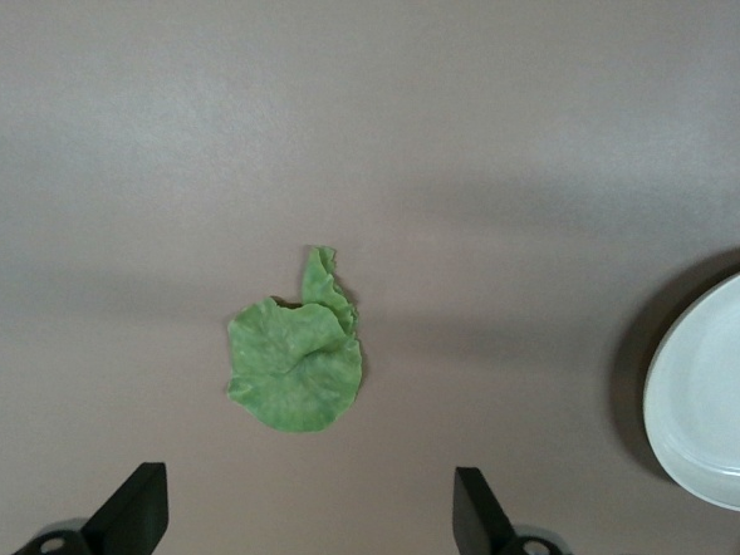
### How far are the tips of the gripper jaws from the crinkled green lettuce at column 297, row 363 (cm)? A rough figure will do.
20

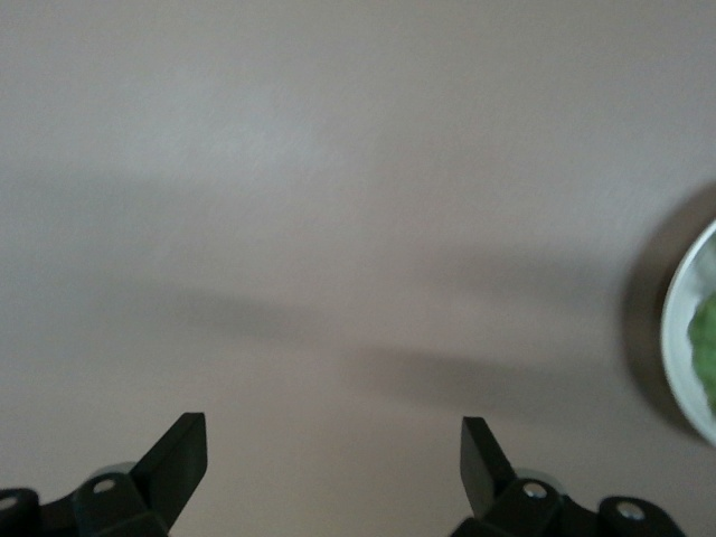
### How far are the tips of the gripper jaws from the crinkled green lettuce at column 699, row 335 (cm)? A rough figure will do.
26

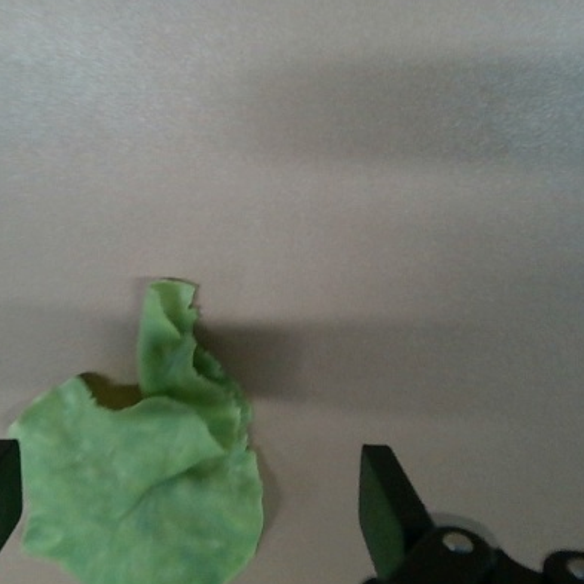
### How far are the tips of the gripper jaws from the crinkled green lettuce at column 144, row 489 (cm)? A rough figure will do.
6

